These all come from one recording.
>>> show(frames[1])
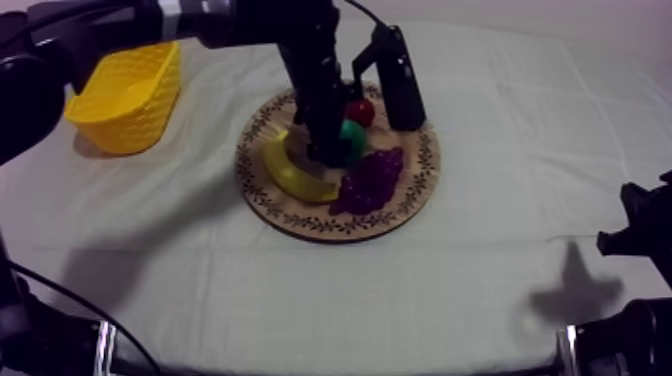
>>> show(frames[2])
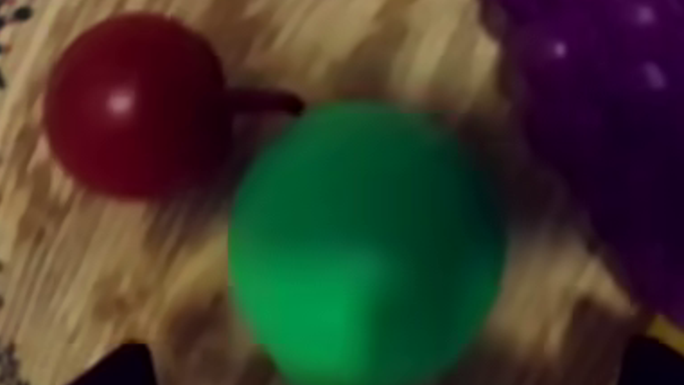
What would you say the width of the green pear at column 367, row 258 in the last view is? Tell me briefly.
That'd be about 6.2 cm.
